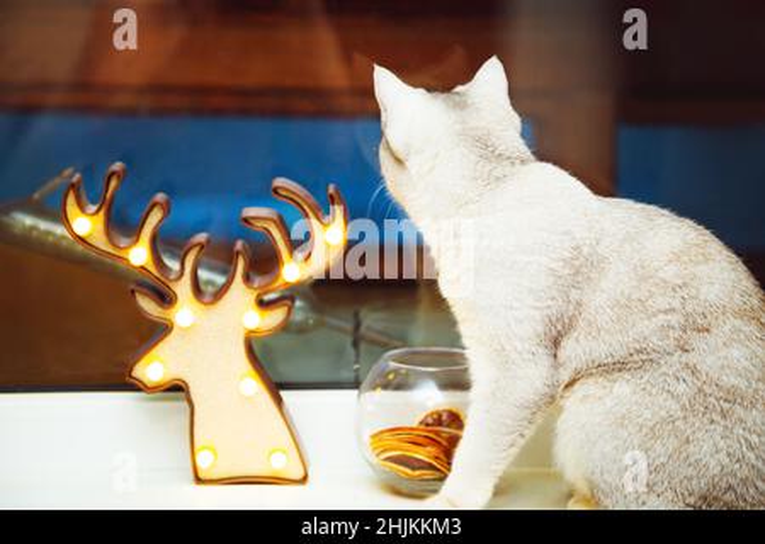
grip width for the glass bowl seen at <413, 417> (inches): 4.1
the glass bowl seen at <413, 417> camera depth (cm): 98.0
